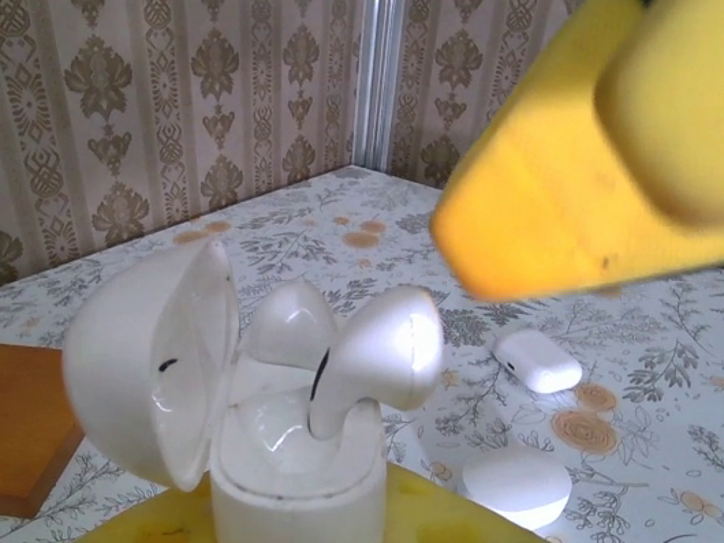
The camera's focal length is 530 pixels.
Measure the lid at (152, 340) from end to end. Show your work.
Real size ≈ 3.0 cm
Opposite edges: (121, 465), (176, 247)
Apparent size = √((176 - 121)² + (465 - 247)²) = 225 px
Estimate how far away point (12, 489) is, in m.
0.270
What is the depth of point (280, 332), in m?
0.075
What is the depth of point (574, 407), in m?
0.360
